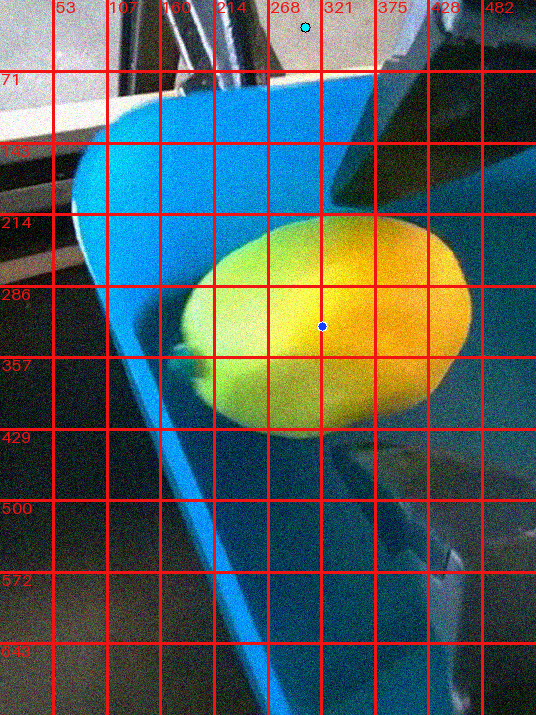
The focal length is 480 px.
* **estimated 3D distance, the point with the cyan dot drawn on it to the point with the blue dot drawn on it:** 1531 mm
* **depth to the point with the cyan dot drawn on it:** 1326 mm
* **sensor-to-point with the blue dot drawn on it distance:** 91 mm
